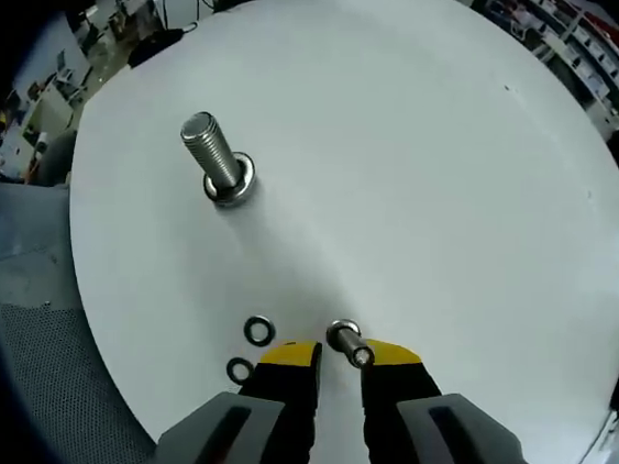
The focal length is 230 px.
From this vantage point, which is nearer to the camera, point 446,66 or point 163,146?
point 163,146

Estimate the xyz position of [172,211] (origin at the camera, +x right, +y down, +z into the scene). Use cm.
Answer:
(-10.6, -1.6, 15.6)

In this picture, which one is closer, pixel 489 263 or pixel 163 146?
pixel 489 263

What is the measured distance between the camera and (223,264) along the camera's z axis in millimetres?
144

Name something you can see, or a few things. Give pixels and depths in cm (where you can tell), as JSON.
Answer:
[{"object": "threaded stud", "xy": [212, 152], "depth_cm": 10.3}, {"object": "tilted washer", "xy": [345, 341]}, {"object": "white table", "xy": [422, 141], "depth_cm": 17.0}]

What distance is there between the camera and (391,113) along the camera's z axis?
0.179m

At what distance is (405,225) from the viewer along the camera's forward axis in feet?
0.489

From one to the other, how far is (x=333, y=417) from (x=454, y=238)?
15.1 cm

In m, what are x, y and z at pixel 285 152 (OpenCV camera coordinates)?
(-0.019, -0.060, 0.167)

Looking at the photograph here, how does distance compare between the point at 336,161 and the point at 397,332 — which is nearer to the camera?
the point at 397,332

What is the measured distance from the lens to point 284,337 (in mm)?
131

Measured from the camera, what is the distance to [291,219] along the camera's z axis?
0.152m

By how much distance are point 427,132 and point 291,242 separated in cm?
15.0

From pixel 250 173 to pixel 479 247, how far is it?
175 millimetres

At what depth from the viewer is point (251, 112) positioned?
18.1cm

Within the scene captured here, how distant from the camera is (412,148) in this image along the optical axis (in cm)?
16.7

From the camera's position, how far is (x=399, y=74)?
0.198 meters

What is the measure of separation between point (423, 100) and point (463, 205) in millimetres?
117
